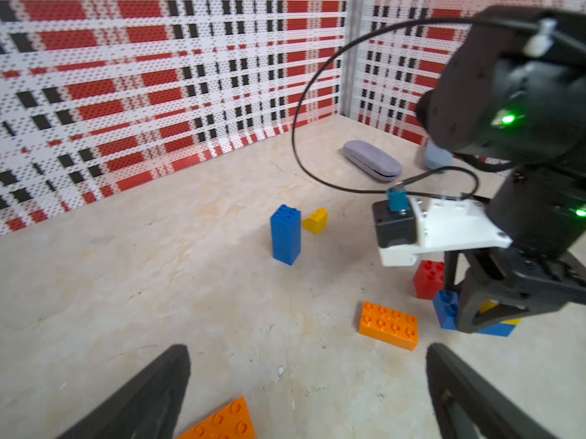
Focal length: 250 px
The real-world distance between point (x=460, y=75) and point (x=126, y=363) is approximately 38.1 cm.
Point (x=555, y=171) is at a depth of 14.8 cm.
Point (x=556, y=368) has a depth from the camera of 25.7 cm.
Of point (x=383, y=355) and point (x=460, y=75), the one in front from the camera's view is point (x=460, y=75).
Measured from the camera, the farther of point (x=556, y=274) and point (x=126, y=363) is point (x=126, y=363).
